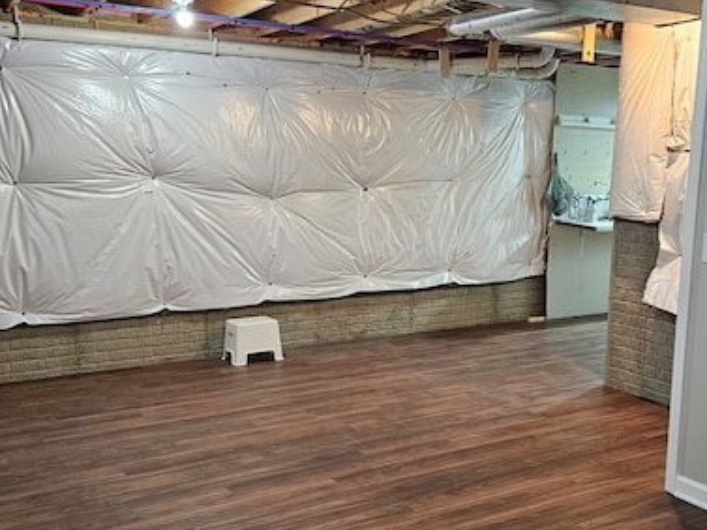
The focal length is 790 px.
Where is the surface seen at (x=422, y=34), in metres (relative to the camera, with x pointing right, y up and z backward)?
(0.50, 1.62, -5.64)

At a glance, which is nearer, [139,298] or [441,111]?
[139,298]

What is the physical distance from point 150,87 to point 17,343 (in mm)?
1763

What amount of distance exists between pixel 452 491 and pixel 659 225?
211 centimetres

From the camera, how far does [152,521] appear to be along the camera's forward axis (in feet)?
9.75

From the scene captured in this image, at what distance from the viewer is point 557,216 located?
6.58m

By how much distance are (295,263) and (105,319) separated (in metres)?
1.32

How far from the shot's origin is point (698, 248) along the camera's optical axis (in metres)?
3.00

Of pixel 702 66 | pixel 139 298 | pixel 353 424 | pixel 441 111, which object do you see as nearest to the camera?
pixel 702 66

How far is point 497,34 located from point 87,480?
309 centimetres

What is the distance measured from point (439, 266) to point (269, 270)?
143cm

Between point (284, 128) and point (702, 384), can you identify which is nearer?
point (702, 384)

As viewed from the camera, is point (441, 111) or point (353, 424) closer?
point (353, 424)

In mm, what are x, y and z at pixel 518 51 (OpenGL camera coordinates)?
(1285, 1650, -6136)

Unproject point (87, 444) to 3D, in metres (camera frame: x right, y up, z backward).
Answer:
(-1.26, -0.86, -3.81)

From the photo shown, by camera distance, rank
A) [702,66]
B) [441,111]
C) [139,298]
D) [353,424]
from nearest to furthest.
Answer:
[702,66] < [353,424] < [139,298] < [441,111]

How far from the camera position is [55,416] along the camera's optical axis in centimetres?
424

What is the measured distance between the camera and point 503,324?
6489mm

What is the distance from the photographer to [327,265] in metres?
5.77

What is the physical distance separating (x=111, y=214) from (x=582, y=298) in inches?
156

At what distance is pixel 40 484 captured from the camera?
3344 mm

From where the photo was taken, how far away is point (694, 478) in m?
3.04

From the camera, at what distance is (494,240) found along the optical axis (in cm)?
640
